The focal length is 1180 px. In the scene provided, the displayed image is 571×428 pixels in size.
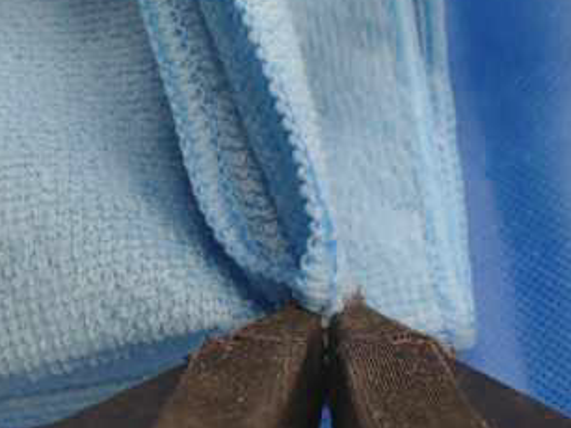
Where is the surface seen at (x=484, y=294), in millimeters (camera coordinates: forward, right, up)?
(174, 29, -12)

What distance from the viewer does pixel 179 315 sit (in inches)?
6.08

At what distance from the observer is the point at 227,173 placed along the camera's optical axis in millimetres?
157

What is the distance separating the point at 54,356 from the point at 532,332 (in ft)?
0.227

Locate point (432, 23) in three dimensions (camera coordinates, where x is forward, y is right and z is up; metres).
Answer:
(0.173, 0.021, 0.028)

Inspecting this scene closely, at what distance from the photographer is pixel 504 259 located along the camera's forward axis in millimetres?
176

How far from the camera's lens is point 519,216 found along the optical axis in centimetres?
17.7

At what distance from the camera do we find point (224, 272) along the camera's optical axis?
0.512 feet

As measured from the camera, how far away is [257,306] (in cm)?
15.5

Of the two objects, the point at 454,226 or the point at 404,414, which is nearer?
the point at 404,414

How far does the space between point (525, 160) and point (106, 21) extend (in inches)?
2.57

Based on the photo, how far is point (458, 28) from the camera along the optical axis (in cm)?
18.3

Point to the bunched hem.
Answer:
[281,133]

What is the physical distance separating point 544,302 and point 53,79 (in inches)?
3.09

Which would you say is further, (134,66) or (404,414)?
(134,66)

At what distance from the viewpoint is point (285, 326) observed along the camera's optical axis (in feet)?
0.434

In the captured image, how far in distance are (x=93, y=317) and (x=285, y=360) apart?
0.155ft
